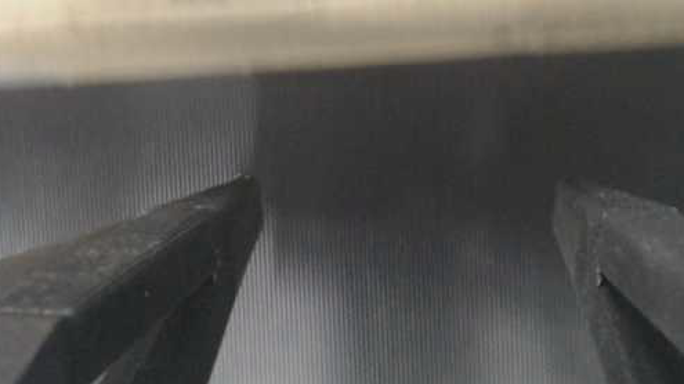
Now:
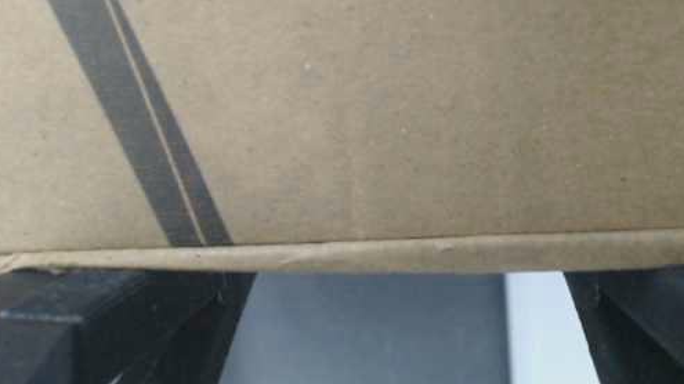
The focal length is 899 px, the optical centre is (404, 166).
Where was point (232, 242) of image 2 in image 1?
moved
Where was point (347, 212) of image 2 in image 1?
moved
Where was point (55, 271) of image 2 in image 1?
moved
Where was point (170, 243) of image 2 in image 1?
moved
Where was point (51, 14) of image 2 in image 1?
out of view
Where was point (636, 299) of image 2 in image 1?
on the gripper
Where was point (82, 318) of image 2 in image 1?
on the gripper
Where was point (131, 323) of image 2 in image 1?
on the gripper
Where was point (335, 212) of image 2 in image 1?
moved
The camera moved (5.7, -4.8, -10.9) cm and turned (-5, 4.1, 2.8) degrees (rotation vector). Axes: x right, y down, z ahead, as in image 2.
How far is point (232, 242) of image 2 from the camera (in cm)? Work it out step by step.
Same point in image 1: it moved, so can't triangulate
Depth ≈ 11.3 cm
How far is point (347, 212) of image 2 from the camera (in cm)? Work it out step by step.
Same point in image 1: it moved, so can't triangulate
Depth ≈ 11.1 cm
